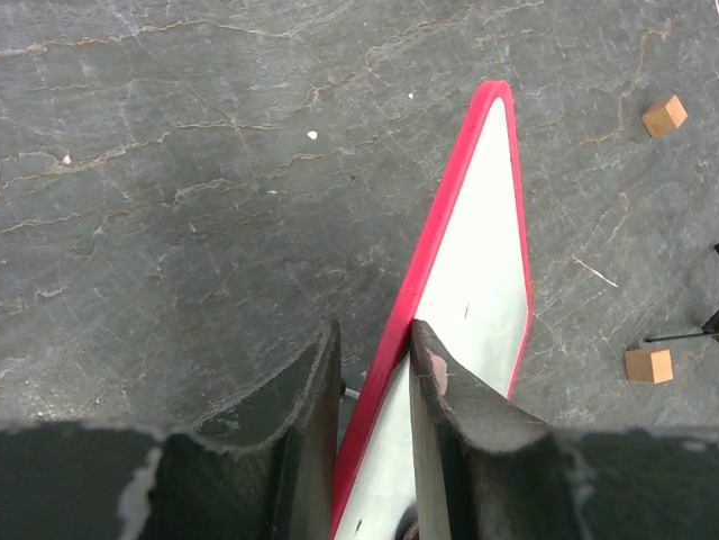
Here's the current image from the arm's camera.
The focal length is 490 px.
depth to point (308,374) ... 10.0 cm
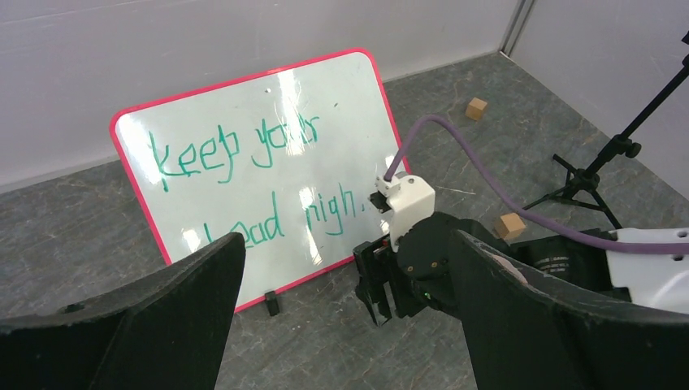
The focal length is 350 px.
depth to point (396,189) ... 35.6 cm
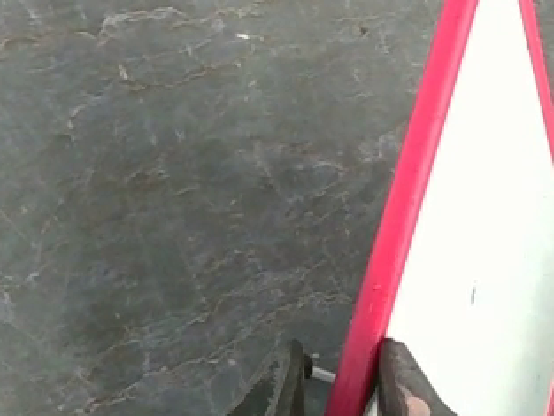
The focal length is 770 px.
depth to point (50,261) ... 32.7 cm
